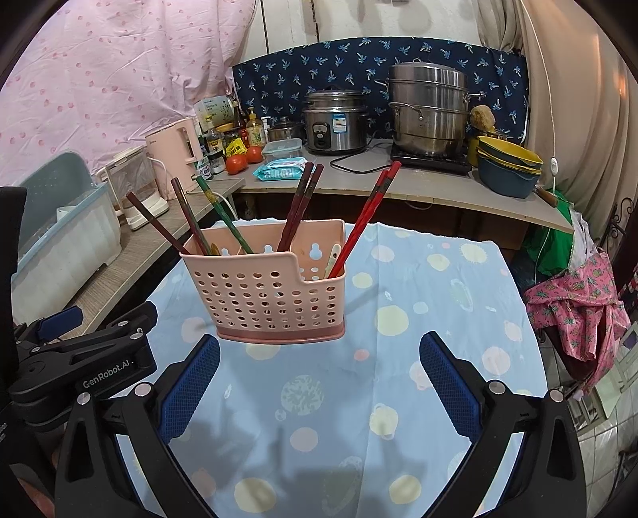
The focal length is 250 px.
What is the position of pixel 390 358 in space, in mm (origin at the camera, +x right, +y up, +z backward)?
(89, -117, -293)

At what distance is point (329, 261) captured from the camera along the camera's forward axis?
1.022 feet

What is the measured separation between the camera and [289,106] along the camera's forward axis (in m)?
1.07

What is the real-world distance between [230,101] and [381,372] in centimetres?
141.0

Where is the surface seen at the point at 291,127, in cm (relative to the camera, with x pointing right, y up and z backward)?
(-13.7, 65.9, -102.2)

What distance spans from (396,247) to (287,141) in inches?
27.63

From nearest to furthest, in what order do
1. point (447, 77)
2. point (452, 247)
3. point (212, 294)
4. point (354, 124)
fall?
point (212, 294)
point (452, 247)
point (447, 77)
point (354, 124)

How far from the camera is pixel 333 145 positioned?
85.0 cm

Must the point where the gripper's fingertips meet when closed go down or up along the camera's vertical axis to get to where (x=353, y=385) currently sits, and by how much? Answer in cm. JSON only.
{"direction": "down", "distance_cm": 10.4}

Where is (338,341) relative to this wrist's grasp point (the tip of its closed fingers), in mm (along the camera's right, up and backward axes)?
(23, -63, -192)

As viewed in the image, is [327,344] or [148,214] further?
[327,344]

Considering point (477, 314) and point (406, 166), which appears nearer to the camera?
point (477, 314)

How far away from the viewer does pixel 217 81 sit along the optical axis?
0.91 meters

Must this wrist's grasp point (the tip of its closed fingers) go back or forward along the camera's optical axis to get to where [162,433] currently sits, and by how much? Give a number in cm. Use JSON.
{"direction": "back", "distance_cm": 7.9}

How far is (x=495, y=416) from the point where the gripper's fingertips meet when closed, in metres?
0.10

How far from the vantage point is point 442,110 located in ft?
1.92

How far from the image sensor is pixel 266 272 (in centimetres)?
25.0

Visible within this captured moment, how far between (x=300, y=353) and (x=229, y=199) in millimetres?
538

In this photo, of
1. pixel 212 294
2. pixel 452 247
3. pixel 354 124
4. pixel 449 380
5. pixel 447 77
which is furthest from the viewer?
pixel 354 124

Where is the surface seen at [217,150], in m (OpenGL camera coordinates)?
(-0.443, 0.506, -0.914)

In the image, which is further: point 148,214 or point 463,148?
point 463,148

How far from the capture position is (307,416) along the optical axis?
0.805ft

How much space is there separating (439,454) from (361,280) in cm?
29.0

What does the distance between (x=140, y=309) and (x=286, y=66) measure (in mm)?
1264

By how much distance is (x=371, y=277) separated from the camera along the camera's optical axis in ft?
1.34

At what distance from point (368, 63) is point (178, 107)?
85.2cm

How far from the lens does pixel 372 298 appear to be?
37.5cm
